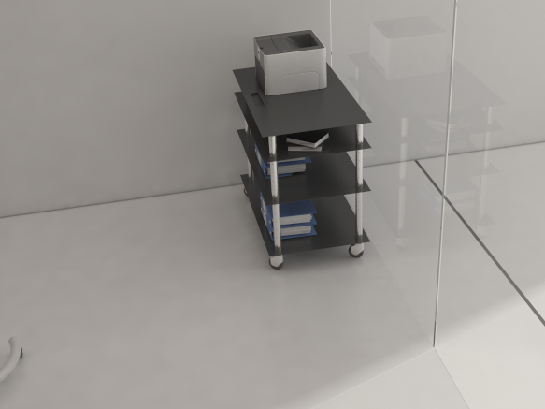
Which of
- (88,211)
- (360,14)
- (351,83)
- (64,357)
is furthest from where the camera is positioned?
(88,211)

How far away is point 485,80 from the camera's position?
304 centimetres

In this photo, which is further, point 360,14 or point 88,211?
point 88,211

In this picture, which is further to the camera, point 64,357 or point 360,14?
point 360,14

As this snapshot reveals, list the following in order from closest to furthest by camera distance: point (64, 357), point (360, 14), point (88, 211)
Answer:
point (64, 357), point (360, 14), point (88, 211)

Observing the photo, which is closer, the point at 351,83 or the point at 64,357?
the point at 64,357

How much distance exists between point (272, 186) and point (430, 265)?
0.95 metres

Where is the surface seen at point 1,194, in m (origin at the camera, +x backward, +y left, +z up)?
(-5.25, 1.75, 0.07)

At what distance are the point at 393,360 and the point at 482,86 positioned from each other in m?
1.49

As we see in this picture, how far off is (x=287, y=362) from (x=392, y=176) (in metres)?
1.10

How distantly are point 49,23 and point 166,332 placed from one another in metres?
1.96

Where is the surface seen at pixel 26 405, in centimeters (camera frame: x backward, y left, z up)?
(-379, 115, -94)

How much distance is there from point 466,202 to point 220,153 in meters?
2.34

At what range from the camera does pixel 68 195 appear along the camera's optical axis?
534 cm

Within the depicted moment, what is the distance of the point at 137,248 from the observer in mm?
4923

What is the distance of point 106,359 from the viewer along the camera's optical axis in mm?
4053

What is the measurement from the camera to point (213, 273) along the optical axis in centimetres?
466

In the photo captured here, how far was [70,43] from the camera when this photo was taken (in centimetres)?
486

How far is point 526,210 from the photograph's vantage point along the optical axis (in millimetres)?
2863

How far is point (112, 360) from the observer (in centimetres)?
404

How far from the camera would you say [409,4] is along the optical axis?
369 centimetres

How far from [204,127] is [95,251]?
1065 mm

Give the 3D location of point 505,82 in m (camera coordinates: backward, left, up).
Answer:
(-2.89, -0.78, 0.41)
